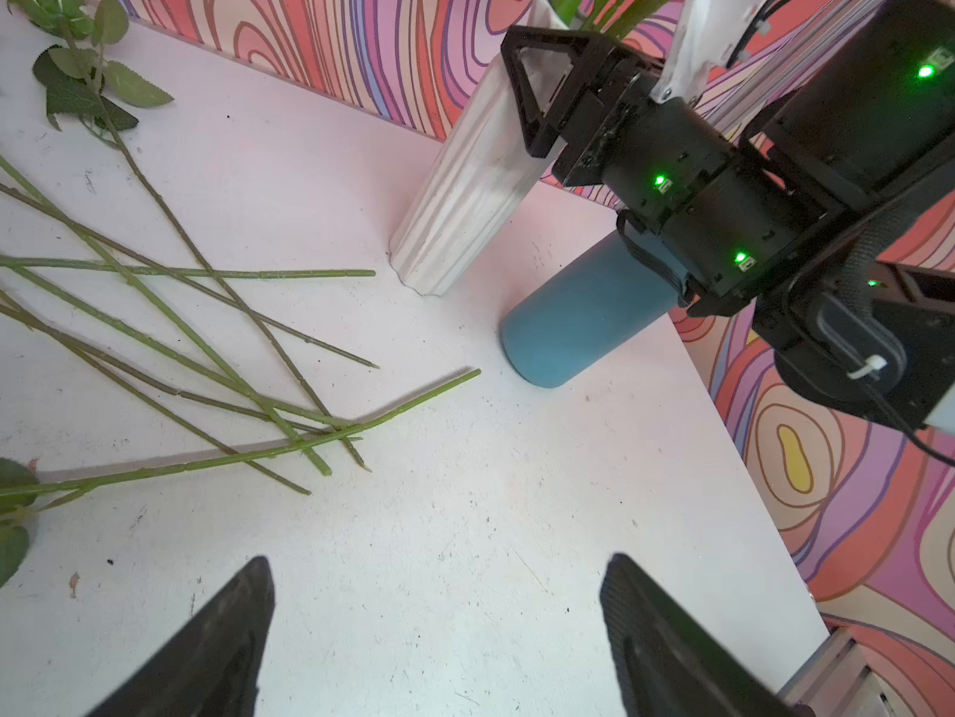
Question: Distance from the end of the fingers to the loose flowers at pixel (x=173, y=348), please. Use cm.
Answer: 26.1 centimetres away.

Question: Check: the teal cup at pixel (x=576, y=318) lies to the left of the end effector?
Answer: No

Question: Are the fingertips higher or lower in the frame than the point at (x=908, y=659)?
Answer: The fingertips are higher in the frame.

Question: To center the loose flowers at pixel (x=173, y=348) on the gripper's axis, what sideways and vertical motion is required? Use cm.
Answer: The gripper should go 18.1 centimetres to the left and 3.4 centimetres down.

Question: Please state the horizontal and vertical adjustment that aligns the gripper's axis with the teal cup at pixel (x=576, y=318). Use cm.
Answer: Aligning the claw with the teal cup at pixel (x=576, y=318) in the gripper's frame takes 13.3 centimetres to the right and 5.7 centimetres down.

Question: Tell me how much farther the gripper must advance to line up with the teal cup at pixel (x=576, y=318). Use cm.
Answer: About 29.1 centimetres, forward only.

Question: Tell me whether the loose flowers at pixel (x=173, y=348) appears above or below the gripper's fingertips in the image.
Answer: In the image, the loose flowers at pixel (x=173, y=348) is above the gripper's fingertips.

